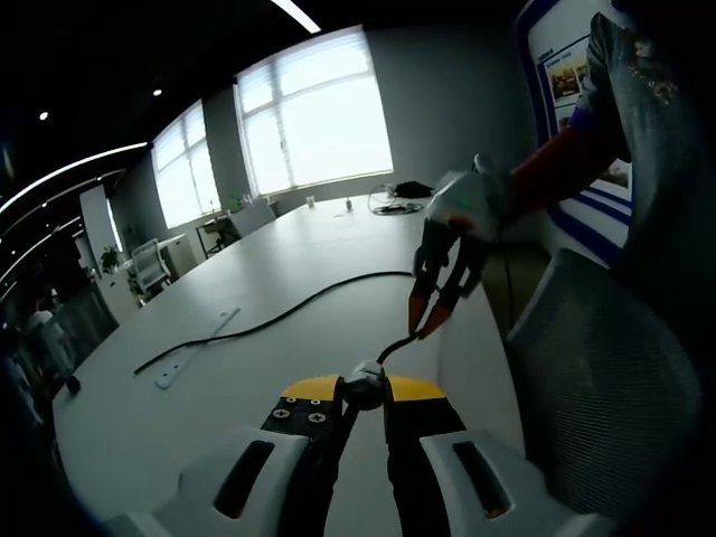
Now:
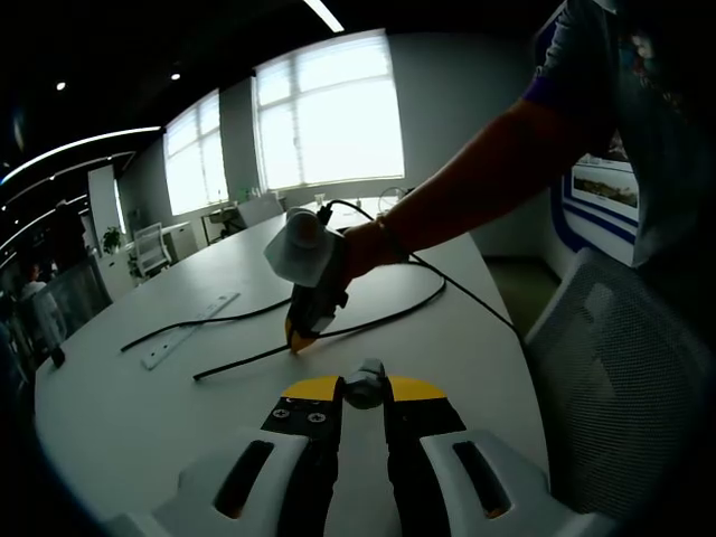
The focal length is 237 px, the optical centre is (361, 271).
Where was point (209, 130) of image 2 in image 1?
[196, 141]
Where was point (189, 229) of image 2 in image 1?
[185, 241]
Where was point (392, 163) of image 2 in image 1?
[379, 159]
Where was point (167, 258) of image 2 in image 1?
[166, 273]
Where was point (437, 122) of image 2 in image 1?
[422, 115]
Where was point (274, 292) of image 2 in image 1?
[273, 305]
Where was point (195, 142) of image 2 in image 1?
[183, 154]
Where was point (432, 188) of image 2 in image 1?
moved
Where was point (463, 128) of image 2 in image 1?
[448, 118]
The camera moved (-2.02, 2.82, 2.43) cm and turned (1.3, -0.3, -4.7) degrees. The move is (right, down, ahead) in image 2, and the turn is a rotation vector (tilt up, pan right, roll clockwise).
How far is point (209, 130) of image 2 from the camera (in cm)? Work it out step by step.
Same point in image 1: (196, 141)
Lens distortion: too large to triangulate
Depth by eye: about 265.8 cm
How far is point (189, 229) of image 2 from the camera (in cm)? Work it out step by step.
Same point in image 1: (185, 241)
Lens distortion: too large to triangulate
Depth by eye: about 283.3 cm
